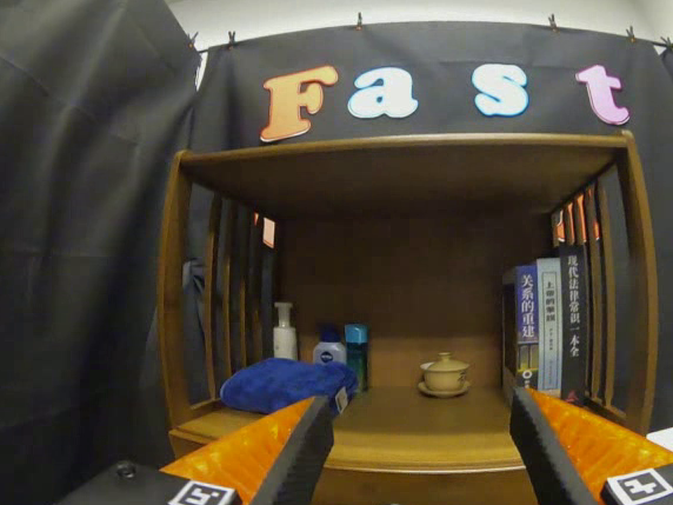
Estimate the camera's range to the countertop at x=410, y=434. 44.1 centimetres
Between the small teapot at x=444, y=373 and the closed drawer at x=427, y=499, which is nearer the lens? The closed drawer
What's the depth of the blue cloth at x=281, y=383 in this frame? 54.8 centimetres
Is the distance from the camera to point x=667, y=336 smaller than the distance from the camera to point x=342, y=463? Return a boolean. False
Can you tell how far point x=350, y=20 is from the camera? 154.6 centimetres
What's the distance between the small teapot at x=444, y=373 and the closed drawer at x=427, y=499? 30.0 centimetres
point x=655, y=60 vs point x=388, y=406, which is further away Point x=655, y=60
